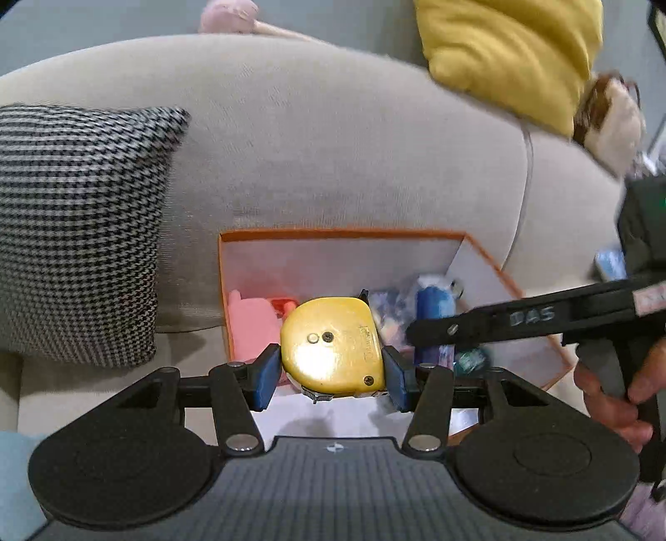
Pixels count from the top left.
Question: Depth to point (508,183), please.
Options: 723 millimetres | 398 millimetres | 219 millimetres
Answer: 398 millimetres

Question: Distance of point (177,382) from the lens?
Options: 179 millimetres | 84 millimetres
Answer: 84 millimetres

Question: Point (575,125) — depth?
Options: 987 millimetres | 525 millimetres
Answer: 525 millimetres

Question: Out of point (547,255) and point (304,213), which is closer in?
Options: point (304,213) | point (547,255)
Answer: point (304,213)

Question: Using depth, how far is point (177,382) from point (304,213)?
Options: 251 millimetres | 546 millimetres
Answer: 251 millimetres

